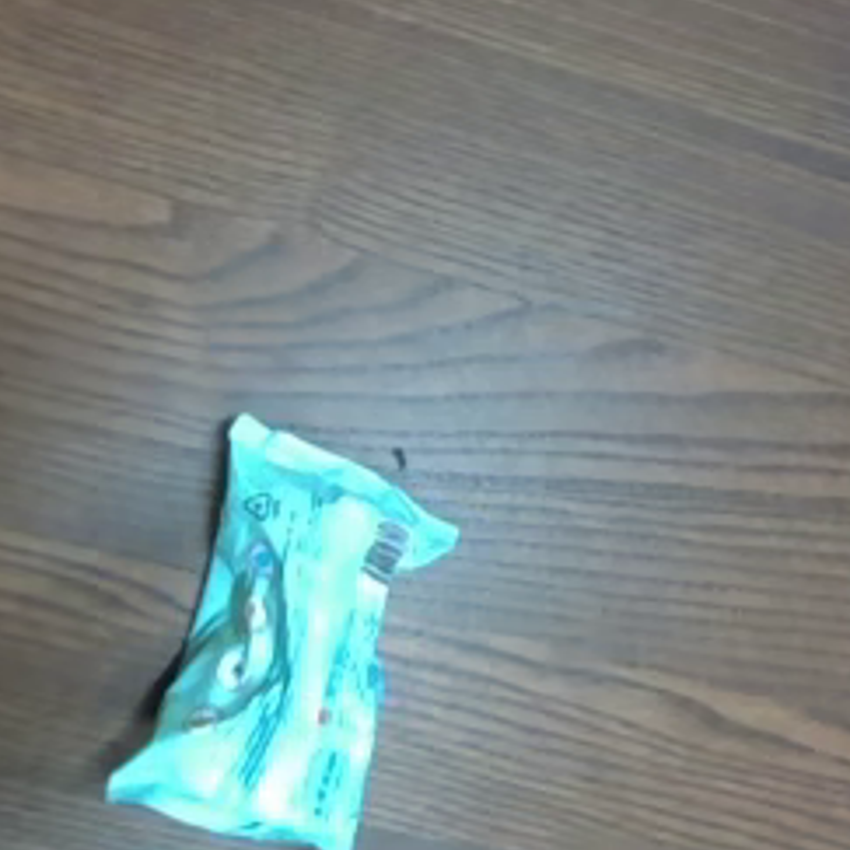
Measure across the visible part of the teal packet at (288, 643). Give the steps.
Real size ≈ 12.3 cm
Endpoints: (224, 832), (350, 464)
Size in pixels = √((350 − 224)² + (832 − 464)²) = 389 px
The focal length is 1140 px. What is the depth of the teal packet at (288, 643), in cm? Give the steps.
Distance = focal length × real size / size in pixels = 1140 × 12.3 / 389 = 36.0 cm
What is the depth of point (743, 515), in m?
0.420
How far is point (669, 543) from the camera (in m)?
0.414
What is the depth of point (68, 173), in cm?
38.6
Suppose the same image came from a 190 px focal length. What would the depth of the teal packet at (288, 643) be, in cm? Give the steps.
Distance = focal length × real size / size in pixels = 190 × 12.3 / 389 = 6.0 cm
